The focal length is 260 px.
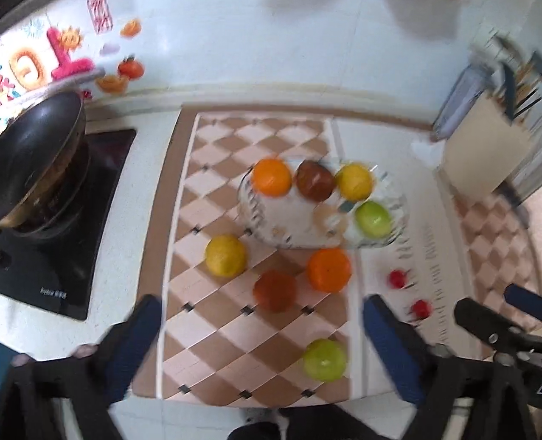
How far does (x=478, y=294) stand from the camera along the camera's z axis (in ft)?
1.189

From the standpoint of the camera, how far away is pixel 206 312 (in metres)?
0.339

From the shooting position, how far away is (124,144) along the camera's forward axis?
46.6cm

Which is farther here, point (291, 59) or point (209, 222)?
point (291, 59)

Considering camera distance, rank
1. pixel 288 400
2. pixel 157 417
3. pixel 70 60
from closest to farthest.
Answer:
1. pixel 288 400
2. pixel 70 60
3. pixel 157 417

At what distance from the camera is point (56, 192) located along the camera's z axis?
0.308 m

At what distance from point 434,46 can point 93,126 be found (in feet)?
2.592

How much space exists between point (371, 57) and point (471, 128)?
242mm

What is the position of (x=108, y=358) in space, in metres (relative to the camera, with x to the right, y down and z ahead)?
(-0.054, 0.046, 0.065)

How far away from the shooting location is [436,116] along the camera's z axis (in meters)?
0.528

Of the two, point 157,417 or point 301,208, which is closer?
point 301,208

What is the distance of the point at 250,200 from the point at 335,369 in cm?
27.2

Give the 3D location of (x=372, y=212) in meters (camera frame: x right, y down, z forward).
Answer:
(0.150, -0.011, 0.363)

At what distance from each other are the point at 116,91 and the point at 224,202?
38.8 cm

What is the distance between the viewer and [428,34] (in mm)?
344

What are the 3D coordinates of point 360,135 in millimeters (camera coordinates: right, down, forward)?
(192, -177, 508)

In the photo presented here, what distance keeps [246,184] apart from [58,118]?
405mm

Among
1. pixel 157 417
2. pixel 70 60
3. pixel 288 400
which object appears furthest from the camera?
pixel 157 417

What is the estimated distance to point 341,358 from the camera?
0.285 metres

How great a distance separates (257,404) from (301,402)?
0.196 feet

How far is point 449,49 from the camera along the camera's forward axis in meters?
0.361

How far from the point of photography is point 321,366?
0.906 ft

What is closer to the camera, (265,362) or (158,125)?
(265,362)
